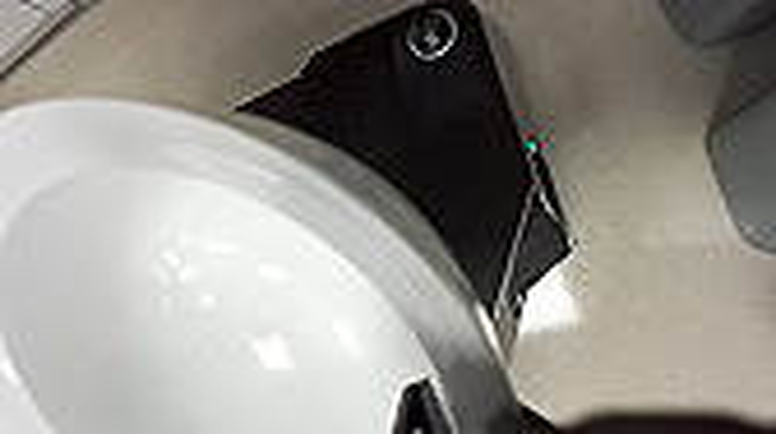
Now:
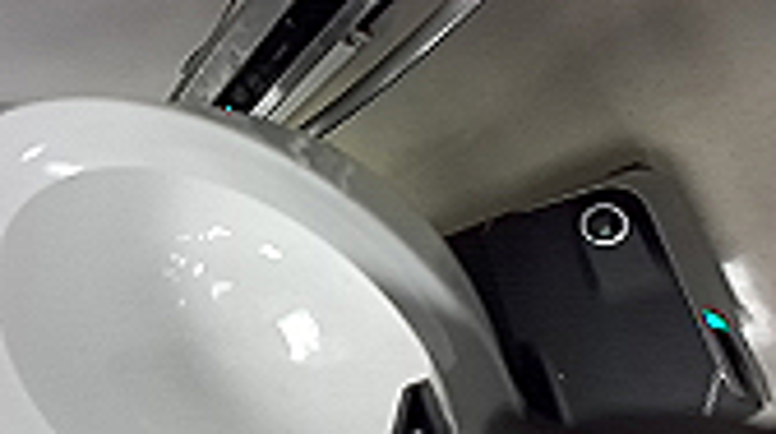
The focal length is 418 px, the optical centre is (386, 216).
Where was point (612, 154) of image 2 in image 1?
hidden
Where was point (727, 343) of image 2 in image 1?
[548, 172]
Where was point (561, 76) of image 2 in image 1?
out of view
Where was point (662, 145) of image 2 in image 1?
[504, 30]
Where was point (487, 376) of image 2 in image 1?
on the gripper
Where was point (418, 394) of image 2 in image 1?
on the gripper
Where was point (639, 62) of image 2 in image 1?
out of view
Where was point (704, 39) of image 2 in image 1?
out of view
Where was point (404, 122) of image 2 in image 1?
out of view
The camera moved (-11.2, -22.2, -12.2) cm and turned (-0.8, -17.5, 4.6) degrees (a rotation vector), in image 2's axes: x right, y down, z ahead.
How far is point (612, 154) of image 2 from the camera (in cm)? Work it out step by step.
Same point in image 1: hidden, so can't triangulate
Depth ≈ 78.3 cm
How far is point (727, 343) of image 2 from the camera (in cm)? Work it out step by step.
Same point in image 1: (548, 172)
Lens distortion: small
With the camera's turn undone = (548, 172) rotated by (0.8, 17.5, -4.6) degrees = (716, 136)
Parallax in y = 136 - 343 = -207 px
Pixels from centre = 136 - 216 = -80 px
Depth = (focal length · move down - pixels from centre · move ahead) / parallax = (418 · (-22.2) - (-80) · (-12.2)) / (-207) = (-9279.6 - 976) / (-207) = -10255.6 / (-207) = 49.5 cm
